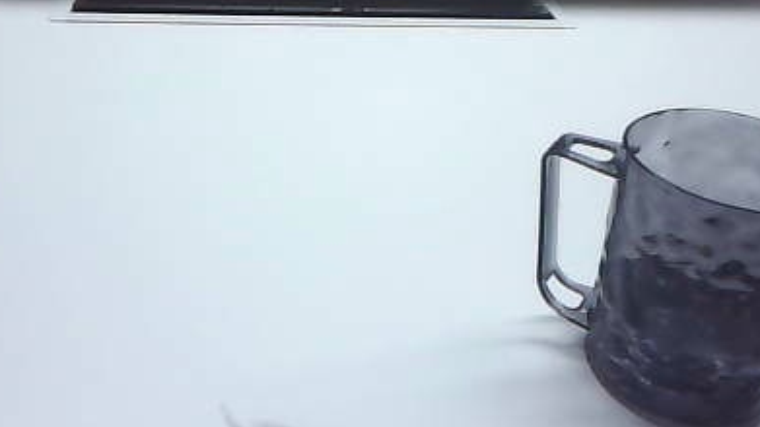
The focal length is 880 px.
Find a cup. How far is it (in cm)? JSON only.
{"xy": [720, 342], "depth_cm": 30.4}
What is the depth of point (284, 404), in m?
0.322
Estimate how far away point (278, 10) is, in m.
0.674
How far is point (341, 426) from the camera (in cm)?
31.5
